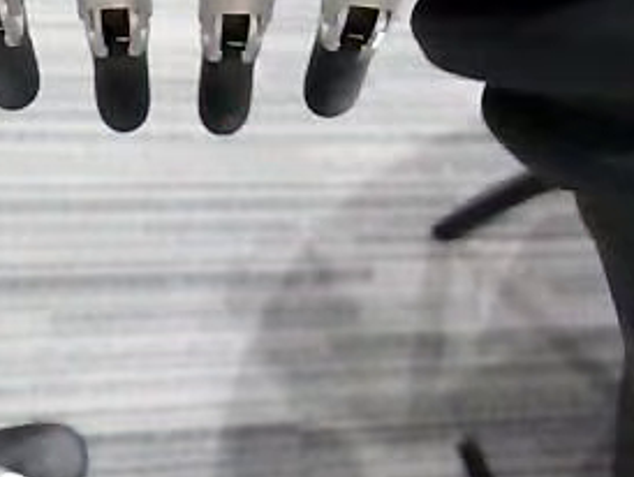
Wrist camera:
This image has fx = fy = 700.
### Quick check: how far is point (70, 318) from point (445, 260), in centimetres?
About 34.3 cm

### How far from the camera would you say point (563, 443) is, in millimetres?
About 666 mm

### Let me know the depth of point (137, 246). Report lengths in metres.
About 0.583 m

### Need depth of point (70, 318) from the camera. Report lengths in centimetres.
About 55.0 cm

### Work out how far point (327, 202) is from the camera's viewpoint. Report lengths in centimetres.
About 65.1 cm

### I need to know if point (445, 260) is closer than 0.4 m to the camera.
Nope

